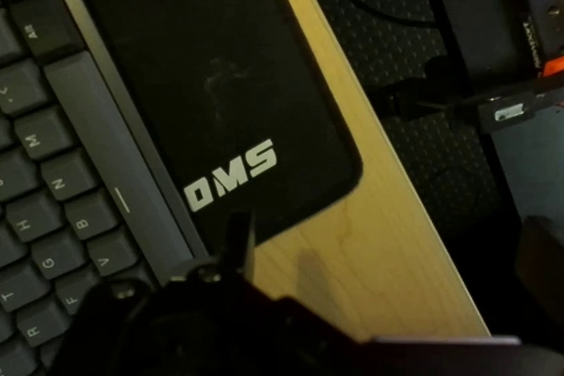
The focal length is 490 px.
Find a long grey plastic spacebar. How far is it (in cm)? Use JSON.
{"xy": [84, 97], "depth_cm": 18.9}
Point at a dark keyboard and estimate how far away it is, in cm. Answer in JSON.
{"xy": [22, 215], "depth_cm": 19.0}
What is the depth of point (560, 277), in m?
0.137
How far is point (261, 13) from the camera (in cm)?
22.0
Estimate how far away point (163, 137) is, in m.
0.223
